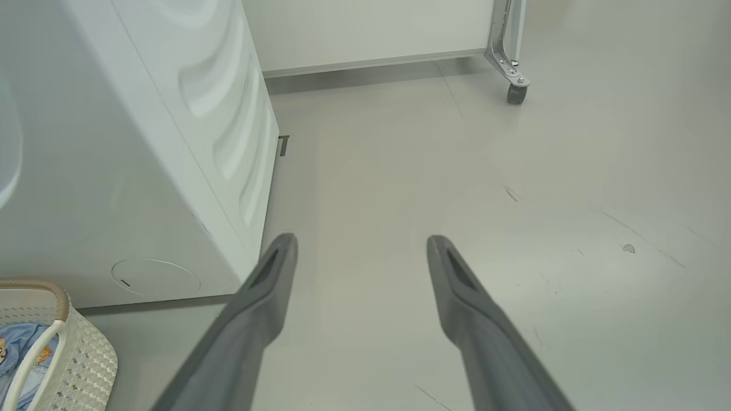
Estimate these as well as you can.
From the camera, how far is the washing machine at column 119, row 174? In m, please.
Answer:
~0.306 m
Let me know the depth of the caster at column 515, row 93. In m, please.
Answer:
~0.859 m
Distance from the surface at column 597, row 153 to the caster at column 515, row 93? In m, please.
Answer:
~0.244 m
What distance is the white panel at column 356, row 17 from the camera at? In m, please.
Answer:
~0.810 m
